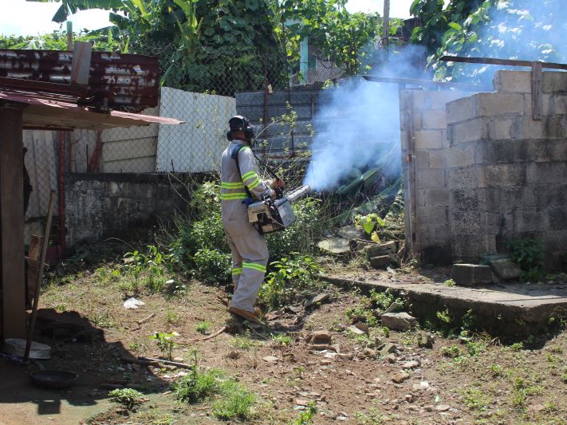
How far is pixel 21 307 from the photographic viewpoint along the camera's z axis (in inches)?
208

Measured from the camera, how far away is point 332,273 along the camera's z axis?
26.4 feet

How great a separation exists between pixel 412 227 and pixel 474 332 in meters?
2.53

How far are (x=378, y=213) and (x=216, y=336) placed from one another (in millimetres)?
4085

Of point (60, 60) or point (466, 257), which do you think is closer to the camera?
point (60, 60)

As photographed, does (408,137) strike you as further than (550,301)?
Yes

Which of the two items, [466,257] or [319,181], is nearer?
[466,257]

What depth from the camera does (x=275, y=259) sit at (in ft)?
27.0

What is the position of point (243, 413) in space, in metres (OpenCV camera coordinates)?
(-0.26, 1.31, 3.99)

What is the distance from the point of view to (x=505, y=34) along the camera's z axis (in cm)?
1038

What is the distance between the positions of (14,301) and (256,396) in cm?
236

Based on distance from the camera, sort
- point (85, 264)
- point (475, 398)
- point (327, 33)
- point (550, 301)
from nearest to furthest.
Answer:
point (475, 398)
point (550, 301)
point (85, 264)
point (327, 33)

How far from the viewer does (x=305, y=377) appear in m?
4.94

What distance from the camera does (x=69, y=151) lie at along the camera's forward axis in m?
9.40

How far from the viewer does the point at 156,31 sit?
13.6 metres

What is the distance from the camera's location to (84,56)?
211 inches

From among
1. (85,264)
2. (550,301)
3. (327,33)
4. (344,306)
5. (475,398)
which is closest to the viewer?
(475,398)

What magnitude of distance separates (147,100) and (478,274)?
3.94 meters

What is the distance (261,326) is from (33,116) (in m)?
3.11

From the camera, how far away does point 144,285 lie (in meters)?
7.73

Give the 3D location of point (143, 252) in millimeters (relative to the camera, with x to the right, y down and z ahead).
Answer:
(-2078, 594, 9072)

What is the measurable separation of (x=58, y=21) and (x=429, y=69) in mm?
9494

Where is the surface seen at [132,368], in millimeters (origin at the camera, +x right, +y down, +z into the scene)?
(-1253, 1299, 5063)
